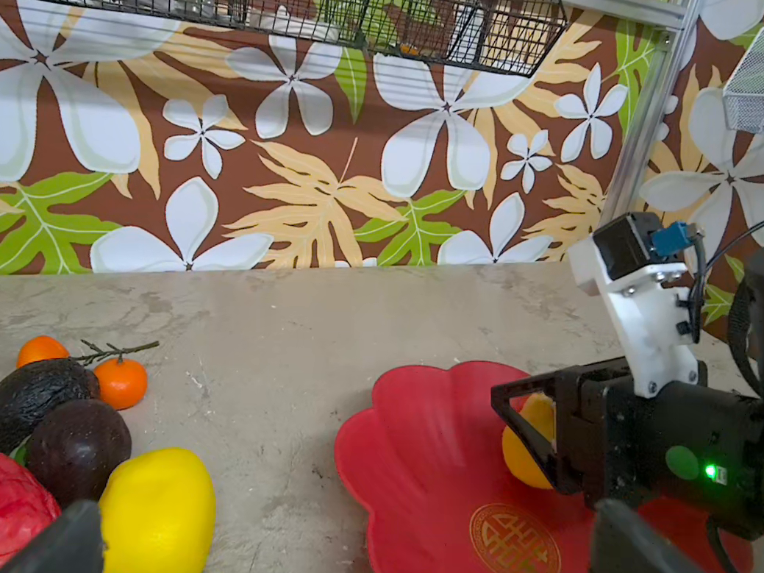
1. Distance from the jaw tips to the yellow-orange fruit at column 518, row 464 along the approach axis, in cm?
Approx. 17.9 centimeters.
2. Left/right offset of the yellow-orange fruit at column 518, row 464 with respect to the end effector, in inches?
About 4.8 inches to the right.
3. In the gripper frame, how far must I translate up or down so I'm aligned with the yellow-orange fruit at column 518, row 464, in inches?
Move 7.3 inches down.
